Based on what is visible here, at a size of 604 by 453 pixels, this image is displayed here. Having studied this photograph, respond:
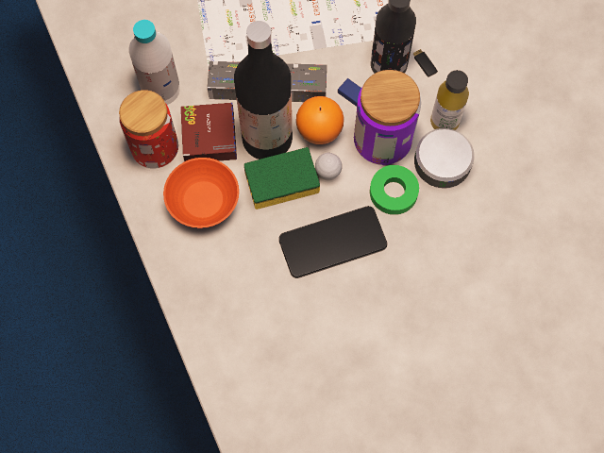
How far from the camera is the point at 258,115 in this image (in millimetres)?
1326

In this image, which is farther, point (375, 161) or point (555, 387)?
point (375, 161)

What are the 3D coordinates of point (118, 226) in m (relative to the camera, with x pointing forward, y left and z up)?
(2.325, 0.435, -0.001)

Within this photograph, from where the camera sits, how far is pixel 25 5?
99.84 inches

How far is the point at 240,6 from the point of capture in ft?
5.11

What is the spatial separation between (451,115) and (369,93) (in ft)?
0.49

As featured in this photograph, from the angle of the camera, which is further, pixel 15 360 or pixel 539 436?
pixel 15 360

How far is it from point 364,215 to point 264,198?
147 millimetres

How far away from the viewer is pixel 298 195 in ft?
4.70

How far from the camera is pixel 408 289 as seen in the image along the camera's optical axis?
1.40 meters

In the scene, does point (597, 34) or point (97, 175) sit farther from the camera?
point (97, 175)

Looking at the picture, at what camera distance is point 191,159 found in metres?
1.45

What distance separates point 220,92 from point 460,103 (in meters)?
0.36

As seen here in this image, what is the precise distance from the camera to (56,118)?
7.953ft

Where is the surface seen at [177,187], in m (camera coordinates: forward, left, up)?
(1.436, 0.181, 0.057)

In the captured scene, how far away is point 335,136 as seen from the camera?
144.0 centimetres

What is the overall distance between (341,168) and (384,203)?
8.2cm
